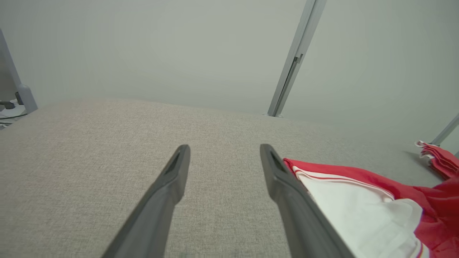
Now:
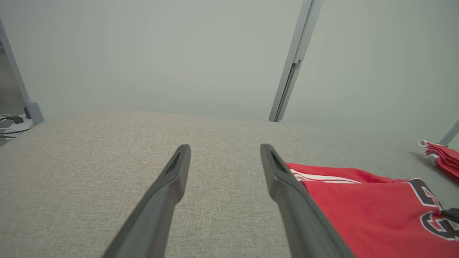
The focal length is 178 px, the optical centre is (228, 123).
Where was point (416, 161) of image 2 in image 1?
[411, 161]
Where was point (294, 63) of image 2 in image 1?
[296, 57]
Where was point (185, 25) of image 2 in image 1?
[186, 12]
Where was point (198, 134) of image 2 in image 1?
[199, 127]
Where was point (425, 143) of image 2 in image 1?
[421, 143]
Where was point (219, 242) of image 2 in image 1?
[223, 238]
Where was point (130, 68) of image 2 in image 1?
[128, 55]
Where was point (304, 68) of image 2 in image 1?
[306, 63]
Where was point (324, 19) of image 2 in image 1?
[329, 13]
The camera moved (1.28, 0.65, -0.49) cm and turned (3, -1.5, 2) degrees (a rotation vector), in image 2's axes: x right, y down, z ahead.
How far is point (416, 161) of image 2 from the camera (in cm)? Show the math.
Same point in image 1: (411, 161)
Lens distortion: too large to triangulate
Estimated depth ≈ 39.3 cm
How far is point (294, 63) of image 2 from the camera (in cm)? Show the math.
Same point in image 1: (296, 57)
Lens distortion: small
With the camera's turn undone = (296, 57) rotated by (-3, 1.5, -2) degrees = (298, 64)
Disparity in x = 298 - 294 = 4 px, too small to triangulate
Estimated depth ≈ 67.3 cm
